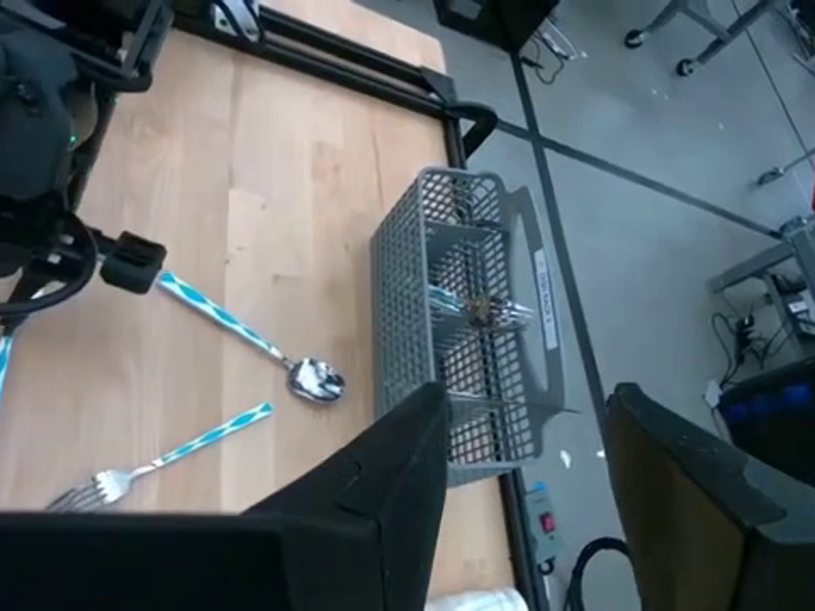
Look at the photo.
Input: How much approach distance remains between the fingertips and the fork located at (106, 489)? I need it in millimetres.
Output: Roughly 245 millimetres
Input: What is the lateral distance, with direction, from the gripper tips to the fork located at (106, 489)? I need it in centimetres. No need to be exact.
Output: 30 centimetres to the left
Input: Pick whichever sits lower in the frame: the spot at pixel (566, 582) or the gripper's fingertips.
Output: The spot at pixel (566, 582)
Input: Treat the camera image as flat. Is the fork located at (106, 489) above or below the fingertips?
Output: Below
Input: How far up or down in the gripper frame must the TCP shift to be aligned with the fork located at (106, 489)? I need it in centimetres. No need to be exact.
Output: 22 centimetres down
